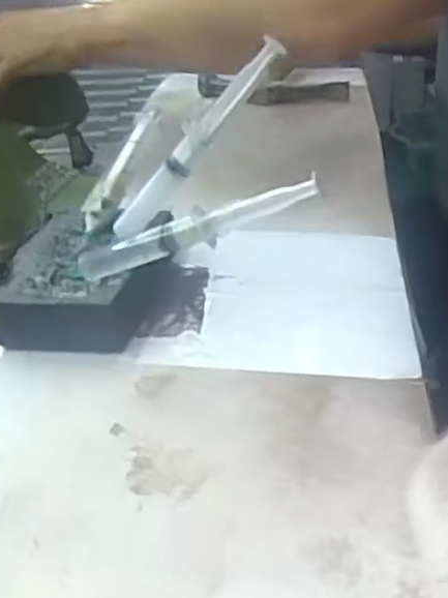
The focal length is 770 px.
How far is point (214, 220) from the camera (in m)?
0.43
